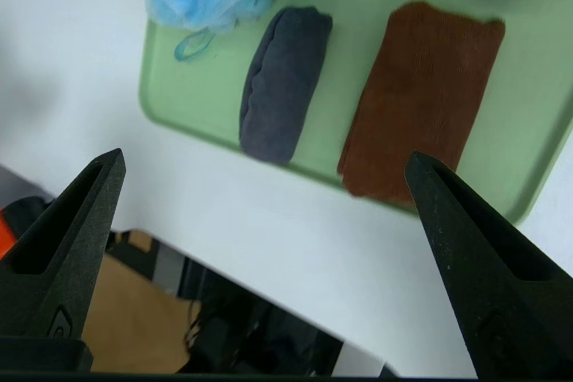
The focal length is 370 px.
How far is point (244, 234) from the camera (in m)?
0.39
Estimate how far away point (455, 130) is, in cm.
25.2
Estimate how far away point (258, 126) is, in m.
0.32
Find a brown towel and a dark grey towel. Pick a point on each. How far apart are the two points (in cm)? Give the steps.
Brown towel: pixel (419, 101), depth ≈ 24.7 cm
Dark grey towel: pixel (285, 67), depth ≈ 29.2 cm
Gap in the image plane ≈ 9.1 cm
Depth gap = 29.2 - 24.7 = 4.5 cm
Distance = √(gap in the image plane² + depth gap²) = √(9.1² + 4.5²) = 10.2 cm
